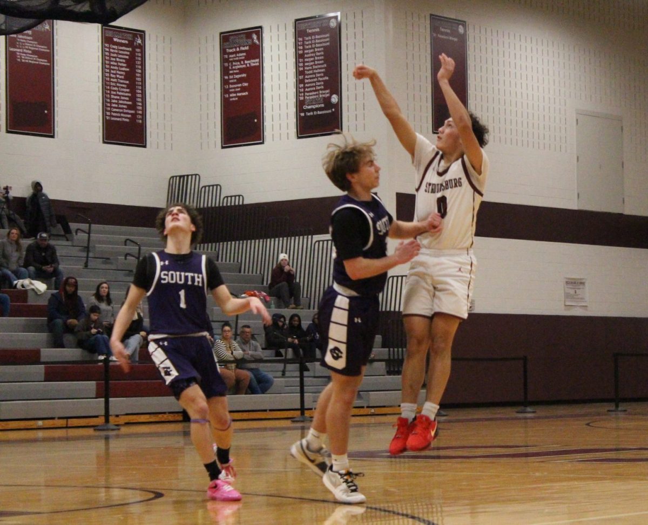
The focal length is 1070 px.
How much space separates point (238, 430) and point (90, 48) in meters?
10.4

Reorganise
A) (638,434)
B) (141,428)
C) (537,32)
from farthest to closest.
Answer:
(537,32)
(141,428)
(638,434)

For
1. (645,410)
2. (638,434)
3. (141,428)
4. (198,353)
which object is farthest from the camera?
(645,410)

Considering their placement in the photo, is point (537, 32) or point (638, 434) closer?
point (638, 434)

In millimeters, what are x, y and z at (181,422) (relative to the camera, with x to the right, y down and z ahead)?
(-2061, 2323, 15500)

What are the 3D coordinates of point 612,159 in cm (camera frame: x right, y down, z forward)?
(615, -219, 2284)

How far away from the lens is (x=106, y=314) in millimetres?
16344

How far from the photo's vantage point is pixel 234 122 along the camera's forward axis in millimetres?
21312

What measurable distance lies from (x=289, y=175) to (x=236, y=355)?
542 centimetres

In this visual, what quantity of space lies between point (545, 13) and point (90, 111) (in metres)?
9.48

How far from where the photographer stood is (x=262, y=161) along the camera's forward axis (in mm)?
20953

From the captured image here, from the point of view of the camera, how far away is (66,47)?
817 inches

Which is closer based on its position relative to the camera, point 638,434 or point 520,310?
point 638,434

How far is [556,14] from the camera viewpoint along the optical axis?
2236 centimetres

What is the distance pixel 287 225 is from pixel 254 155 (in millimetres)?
1651

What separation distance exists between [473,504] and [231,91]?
16638 millimetres

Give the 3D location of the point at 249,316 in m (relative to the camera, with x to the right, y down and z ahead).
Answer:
(-1.33, 0.97, 19.22)

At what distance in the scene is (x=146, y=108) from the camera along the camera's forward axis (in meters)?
21.6

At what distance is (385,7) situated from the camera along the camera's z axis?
19.7m

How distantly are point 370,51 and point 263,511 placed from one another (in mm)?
15050

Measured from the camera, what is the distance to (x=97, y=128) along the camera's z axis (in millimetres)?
21047

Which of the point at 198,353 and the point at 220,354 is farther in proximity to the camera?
the point at 220,354

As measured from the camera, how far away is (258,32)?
21.1 meters
